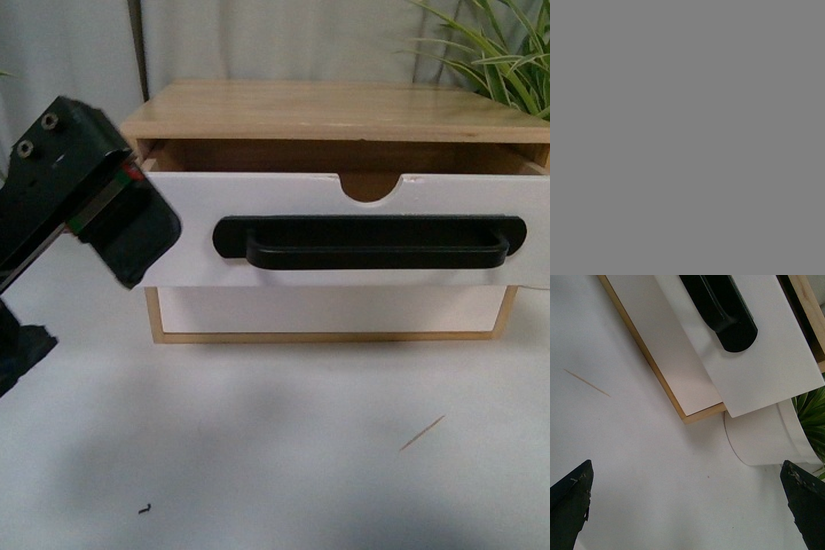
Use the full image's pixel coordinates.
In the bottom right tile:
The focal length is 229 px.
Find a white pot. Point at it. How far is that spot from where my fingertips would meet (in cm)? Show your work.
Where the fingertips would meet: at (682, 466), depth ~ 10.0 cm
White pot: at (767, 436), depth ~ 38.7 cm
Ahead = object depth - fingertip depth = 38.7 - 10.0 = 28.7 cm
Right of the fingertips ~ 16.8 cm
Down from the fingertips ~ 1.3 cm
Distance = sqrt(ahead**2 + right**2 + down**2) = sqrt(28.7**2 + 16.8**2 + 1.3**2) = 33.3 cm
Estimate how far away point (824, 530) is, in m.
0.077
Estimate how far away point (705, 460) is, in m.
0.368
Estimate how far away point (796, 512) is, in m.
0.089
